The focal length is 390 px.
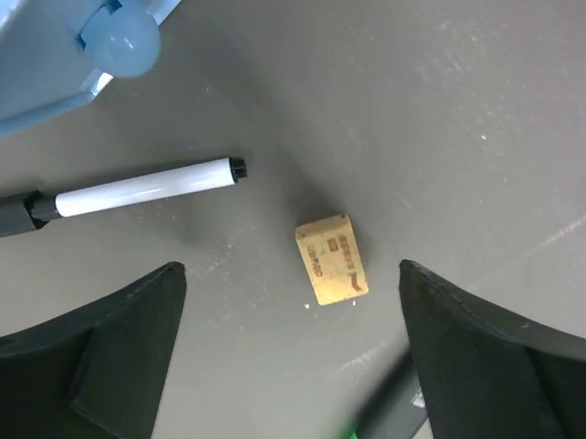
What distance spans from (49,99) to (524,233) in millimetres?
179

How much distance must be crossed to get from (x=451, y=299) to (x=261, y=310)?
95mm

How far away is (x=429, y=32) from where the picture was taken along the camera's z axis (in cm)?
13.1

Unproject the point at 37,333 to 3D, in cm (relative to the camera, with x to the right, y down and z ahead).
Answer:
(-5.4, 2.4, 8.0)

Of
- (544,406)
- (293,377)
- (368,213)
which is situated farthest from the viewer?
(293,377)

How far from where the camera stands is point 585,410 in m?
0.055

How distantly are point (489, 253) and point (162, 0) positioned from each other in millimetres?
158

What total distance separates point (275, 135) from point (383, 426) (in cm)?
15.0

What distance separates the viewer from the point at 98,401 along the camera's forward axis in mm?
85

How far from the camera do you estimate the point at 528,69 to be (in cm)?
13.7

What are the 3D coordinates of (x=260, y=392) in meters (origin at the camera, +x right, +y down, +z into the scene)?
(-0.017, 0.088, 0.197)

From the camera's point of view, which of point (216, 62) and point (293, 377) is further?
point (293, 377)

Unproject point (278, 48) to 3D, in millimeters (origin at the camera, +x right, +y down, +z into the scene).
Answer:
(-5, -58, 131)

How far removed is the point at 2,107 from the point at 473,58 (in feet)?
0.460

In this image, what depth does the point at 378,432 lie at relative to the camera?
0.192 meters

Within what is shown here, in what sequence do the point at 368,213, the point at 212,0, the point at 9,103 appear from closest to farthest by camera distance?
the point at 9,103 → the point at 212,0 → the point at 368,213

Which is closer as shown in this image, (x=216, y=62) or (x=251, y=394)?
(x=216, y=62)

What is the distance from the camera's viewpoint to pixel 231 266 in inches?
6.53

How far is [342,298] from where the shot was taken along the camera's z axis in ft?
0.525

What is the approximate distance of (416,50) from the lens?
133 mm

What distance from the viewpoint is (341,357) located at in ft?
0.621

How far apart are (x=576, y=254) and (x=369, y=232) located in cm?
9.3

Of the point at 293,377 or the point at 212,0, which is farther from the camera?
the point at 293,377
